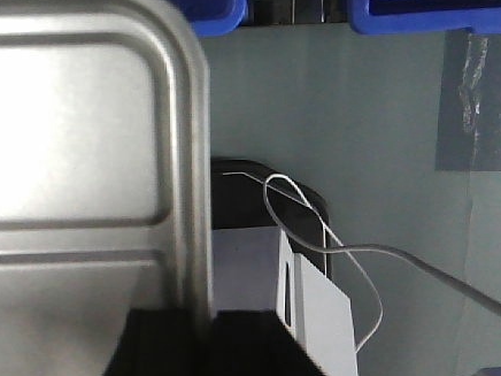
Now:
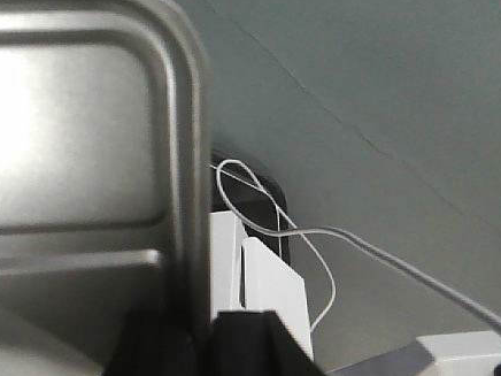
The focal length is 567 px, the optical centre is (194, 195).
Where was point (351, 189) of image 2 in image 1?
[404, 209]
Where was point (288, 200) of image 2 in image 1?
[337, 218]
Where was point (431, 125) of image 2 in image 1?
[491, 146]
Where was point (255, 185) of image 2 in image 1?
[302, 201]
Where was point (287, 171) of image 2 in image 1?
[339, 189]
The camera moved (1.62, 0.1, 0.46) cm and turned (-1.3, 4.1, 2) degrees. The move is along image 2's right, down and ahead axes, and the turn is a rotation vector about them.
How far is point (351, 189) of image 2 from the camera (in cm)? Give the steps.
In image 1: (404, 209)
Lens distortion: small
Corrected for the turn = (404, 209) rotated by (1.3, -4.1, -2) degrees = (359, 189)
Disparity in x = 359 − 351 = 8 px, too small to triangulate
Depth by eye ≈ 96.5 cm
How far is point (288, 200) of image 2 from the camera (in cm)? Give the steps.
In image 1: (337, 218)
Lens distortion: small
Corrected for the turn = (337, 218) rotated by (1.3, -4.1, -2) degrees = (295, 201)
Disparity in x = 295 − 288 = 7 px, too small to triangulate
Depth by eye ≈ 109.5 cm
